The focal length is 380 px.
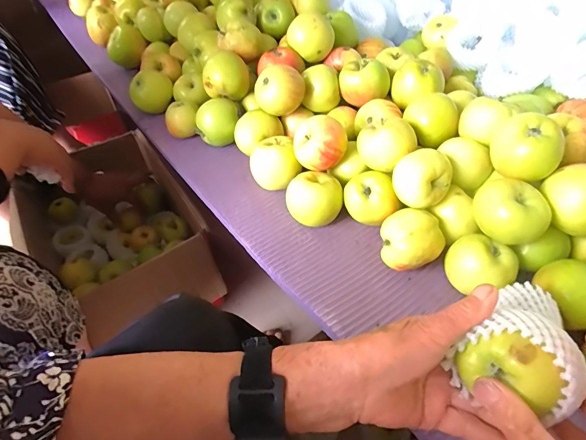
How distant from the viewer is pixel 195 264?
68.5 cm

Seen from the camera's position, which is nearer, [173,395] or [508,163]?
[173,395]

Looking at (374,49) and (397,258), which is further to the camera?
(374,49)

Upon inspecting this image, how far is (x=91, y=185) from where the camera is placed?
2.661ft

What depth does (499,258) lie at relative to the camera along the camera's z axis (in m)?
0.362

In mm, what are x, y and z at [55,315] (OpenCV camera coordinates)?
(-281, 113, 444)

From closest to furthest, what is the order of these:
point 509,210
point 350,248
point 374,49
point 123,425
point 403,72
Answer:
point 123,425 → point 509,210 → point 350,248 → point 403,72 → point 374,49

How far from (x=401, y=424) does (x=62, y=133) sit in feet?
3.912

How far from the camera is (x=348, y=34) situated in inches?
23.40

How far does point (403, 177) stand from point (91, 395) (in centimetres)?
32.8

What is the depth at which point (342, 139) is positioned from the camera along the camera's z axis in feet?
1.433

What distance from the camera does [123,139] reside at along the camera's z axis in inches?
35.93

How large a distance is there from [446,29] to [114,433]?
0.663 m

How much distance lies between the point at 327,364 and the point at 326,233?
22.4cm

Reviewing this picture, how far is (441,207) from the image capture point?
0.406 meters

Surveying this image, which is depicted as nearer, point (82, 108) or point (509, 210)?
point (509, 210)

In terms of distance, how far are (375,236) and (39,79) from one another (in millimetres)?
1038

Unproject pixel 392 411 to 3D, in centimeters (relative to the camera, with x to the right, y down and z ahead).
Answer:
(6.6, 12.7, 24.9)

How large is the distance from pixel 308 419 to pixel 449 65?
1.722 ft

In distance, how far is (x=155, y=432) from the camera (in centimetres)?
23.9

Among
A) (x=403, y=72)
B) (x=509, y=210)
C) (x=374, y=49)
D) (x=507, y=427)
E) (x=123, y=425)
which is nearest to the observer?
(x=507, y=427)

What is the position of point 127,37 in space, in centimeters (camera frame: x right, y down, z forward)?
(-30.8, -34.0, 70.2)

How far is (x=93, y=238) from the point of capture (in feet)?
2.820
